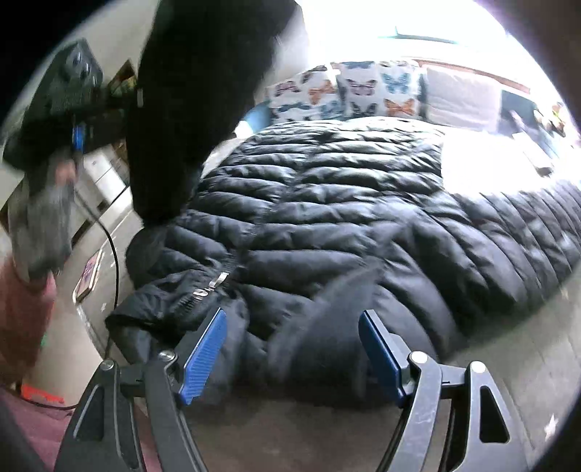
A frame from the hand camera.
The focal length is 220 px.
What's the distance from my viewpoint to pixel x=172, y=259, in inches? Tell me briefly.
The distance between the lens and pixel x=172, y=259 is 8.9 inches.

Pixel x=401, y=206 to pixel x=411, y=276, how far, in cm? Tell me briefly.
Between pixel x=401, y=206 and pixel x=411, y=276, the distance is 8.9 centimeters.

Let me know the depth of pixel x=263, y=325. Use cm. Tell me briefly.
Measured from the camera, pixel x=263, y=325 is 15.9 centimeters away.

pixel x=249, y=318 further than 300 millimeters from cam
no

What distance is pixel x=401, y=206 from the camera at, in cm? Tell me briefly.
Relative to the camera, pixel x=401, y=206 sits at a depth of 20.4 centimeters.

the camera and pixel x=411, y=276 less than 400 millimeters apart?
yes

